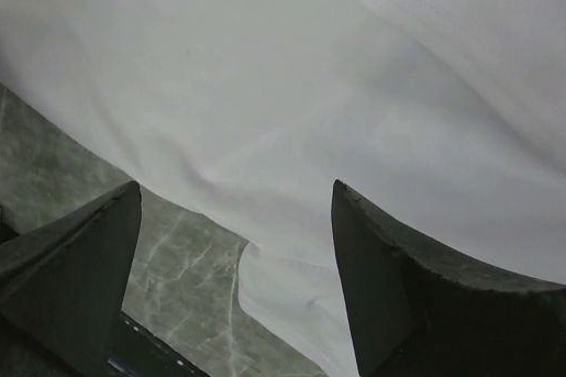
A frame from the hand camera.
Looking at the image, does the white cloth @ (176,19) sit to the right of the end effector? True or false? False.
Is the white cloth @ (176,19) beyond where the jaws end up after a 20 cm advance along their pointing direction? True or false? False.
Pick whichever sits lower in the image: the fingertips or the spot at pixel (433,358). The spot at pixel (433,358).
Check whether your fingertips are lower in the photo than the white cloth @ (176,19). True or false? True.
